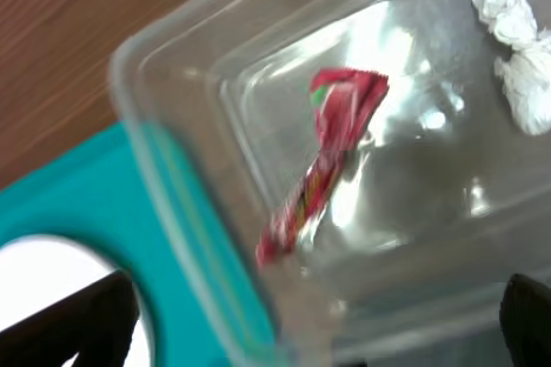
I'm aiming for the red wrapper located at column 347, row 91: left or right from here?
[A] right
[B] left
[A]
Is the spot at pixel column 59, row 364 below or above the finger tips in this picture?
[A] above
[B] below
[B]
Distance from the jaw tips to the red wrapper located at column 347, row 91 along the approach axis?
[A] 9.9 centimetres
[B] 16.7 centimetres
[B]
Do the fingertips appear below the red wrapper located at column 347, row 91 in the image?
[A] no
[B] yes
[B]
